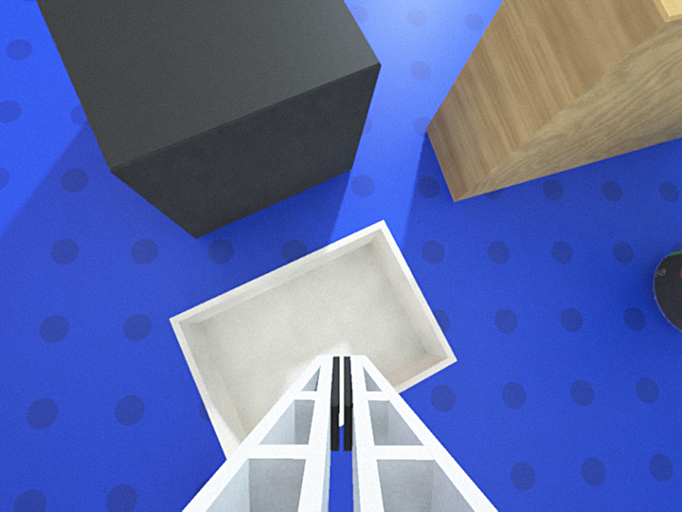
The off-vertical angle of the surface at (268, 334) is 90 deg.
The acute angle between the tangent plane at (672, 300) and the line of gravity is 0 deg.
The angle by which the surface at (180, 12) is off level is 0 deg.
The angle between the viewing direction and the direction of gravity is 13 deg.
